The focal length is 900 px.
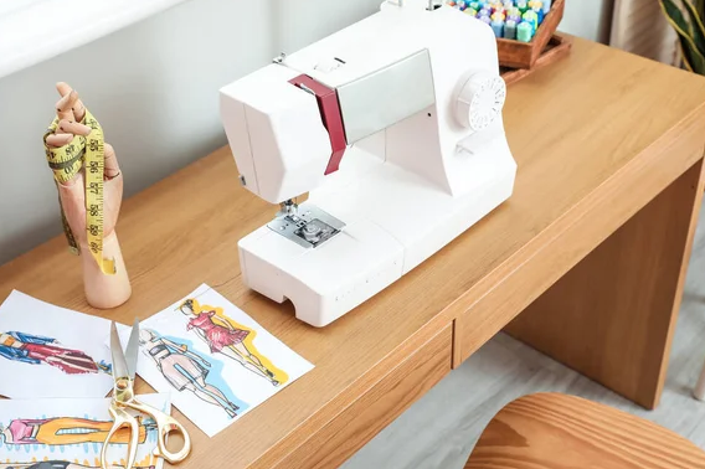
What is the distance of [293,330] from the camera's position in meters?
1.16

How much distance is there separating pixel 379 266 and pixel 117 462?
1.32 feet

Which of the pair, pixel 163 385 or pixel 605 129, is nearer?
pixel 163 385

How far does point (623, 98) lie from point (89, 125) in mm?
947

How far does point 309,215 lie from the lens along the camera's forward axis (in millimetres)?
1225

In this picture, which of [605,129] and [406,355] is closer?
[406,355]

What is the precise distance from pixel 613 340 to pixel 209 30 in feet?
3.90

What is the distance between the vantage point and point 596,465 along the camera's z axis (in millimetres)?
1285

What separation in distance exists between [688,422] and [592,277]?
39 cm

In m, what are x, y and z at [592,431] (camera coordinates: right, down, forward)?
(0.36, 0.29, 1.33)

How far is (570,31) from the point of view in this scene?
2283mm

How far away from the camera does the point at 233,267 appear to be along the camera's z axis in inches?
50.0

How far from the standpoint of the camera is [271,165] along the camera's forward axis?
1039 millimetres

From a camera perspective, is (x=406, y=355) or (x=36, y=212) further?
(x=36, y=212)

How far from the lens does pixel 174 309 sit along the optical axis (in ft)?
3.94

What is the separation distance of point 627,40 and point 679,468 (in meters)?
1.46

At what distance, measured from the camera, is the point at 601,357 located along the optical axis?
2130mm

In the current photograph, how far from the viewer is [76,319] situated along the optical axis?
47.0 inches

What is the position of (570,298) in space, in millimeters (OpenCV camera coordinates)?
(515, 151, 2114)

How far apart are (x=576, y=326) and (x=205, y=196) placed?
1.09m

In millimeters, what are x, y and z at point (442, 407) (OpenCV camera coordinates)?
(209, 402, 2081)
